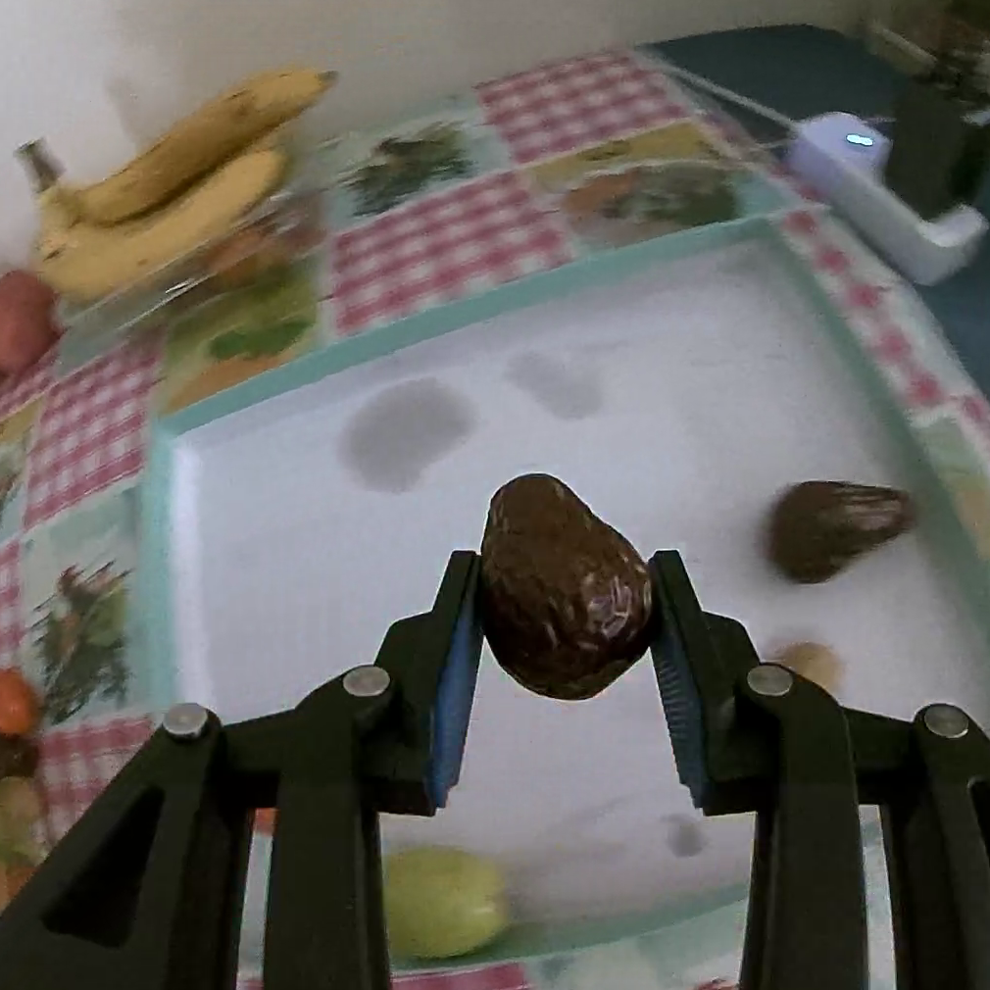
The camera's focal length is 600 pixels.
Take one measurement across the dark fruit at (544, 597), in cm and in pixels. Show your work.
Actual span ≈ 3.1 cm
Opposite edges: (492, 650), (612, 529)
Span in the image = sqrt((612 - 492)^2 + (650 - 529)^2) = 170 px
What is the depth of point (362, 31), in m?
0.35
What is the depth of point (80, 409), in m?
0.29
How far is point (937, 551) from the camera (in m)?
0.18
